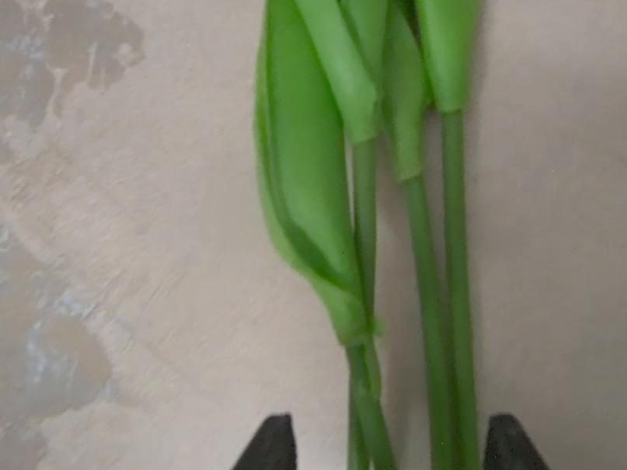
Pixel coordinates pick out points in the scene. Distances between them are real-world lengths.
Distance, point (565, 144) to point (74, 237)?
5.2 in
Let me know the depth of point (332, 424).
5.2 in
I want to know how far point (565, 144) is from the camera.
4.5 in
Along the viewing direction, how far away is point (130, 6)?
6.2 in
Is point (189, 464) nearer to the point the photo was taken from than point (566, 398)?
No
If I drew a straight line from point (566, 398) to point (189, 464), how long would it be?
3.6 in
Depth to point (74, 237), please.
6.2 in
